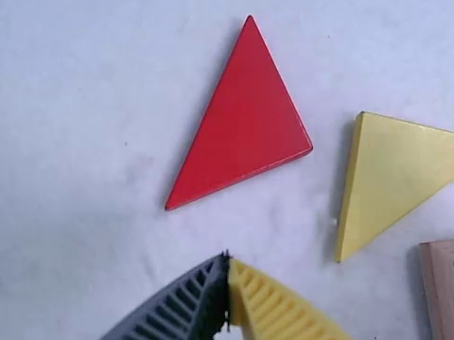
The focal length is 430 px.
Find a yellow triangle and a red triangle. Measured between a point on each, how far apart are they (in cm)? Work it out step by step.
Yellow triangle: at (391, 169), depth ≈ 18.2 cm
Red triangle: at (245, 119), depth ≈ 17.8 cm
Difference across the image ≈ 6.5 cm
Depth difference = 18.2 - 17.8 = 0.4 cm
Distance = sqrt(difference across the image^2 + depth difference^2) = sqrt(6.5^2 + 0.4^2) = 6.5 cm
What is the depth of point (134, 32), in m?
0.186
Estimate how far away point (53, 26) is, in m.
0.182
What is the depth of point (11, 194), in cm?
16.9
